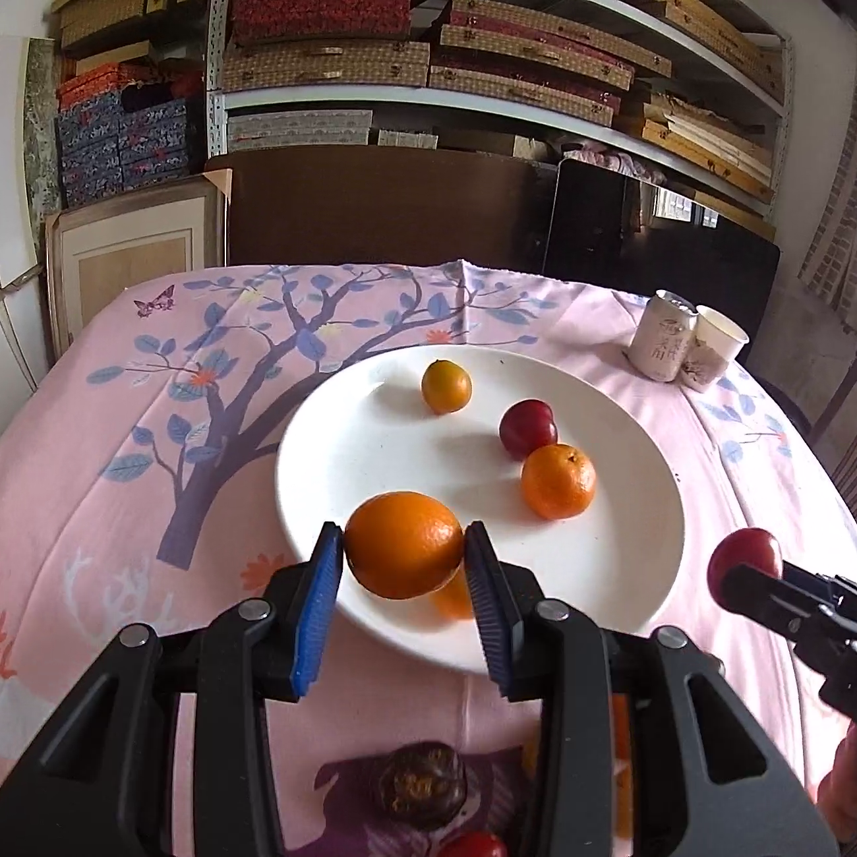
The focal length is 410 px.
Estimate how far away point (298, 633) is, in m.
0.073
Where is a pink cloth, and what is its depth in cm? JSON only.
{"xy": [123, 501], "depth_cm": 22.0}
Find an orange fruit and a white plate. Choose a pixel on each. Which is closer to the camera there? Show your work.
Orange fruit: at (401, 540), depth ≈ 11.1 cm
White plate: at (365, 436), depth ≈ 27.6 cm
Compare the depths: 11.1 < 27.6
Closer to the camera: orange fruit
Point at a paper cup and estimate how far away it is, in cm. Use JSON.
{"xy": [720, 337], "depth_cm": 32.4}
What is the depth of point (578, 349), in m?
0.407
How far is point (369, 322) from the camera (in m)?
0.406
